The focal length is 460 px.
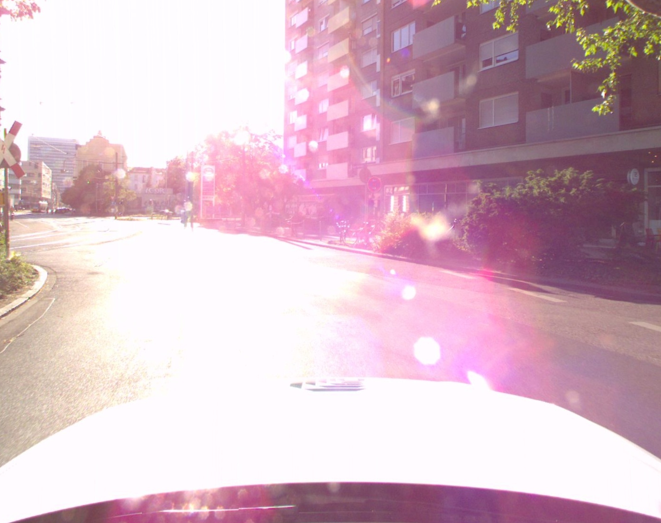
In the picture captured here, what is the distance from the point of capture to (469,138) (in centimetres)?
2244

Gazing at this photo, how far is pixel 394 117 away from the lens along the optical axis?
88.8ft

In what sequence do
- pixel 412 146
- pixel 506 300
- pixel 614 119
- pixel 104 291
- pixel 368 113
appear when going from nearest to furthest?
pixel 506 300
pixel 104 291
pixel 614 119
pixel 412 146
pixel 368 113

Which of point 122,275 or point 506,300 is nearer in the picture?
point 506,300

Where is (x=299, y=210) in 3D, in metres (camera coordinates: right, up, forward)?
(-3.33, 5.60, 49.15)

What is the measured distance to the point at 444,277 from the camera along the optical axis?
10.5 m

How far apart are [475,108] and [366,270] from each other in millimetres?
14237

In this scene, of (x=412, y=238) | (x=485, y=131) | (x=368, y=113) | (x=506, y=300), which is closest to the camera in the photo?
(x=506, y=300)

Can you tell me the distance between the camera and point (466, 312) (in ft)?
22.5

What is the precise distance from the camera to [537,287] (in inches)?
370

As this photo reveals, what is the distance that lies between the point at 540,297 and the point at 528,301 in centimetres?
42

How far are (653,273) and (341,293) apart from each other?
6083mm

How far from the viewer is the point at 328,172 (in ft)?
140

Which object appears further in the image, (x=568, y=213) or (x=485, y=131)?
(x=485, y=131)

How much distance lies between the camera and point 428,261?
13708 millimetres

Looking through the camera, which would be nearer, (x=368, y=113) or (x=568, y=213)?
(x=568, y=213)

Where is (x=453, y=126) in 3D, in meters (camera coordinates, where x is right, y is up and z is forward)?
(6.82, 7.44, 24.96)

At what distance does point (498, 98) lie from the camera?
2097 cm

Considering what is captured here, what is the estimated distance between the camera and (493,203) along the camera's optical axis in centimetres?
1204

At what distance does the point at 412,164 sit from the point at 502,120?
194 inches

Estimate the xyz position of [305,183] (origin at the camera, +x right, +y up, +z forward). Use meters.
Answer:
(-2.43, 7.65, 44.74)

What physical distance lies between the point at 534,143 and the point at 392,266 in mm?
9337

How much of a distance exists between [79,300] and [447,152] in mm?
18983
